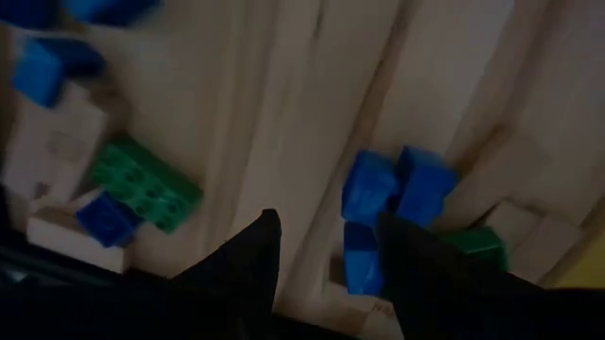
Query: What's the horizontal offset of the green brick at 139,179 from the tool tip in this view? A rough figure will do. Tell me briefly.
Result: 5in left, more or less.
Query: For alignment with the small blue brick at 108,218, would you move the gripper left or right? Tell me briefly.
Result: left
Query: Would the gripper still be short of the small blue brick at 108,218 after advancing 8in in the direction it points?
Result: Nope
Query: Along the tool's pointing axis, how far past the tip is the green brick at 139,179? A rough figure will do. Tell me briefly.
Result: Roughly 3in.
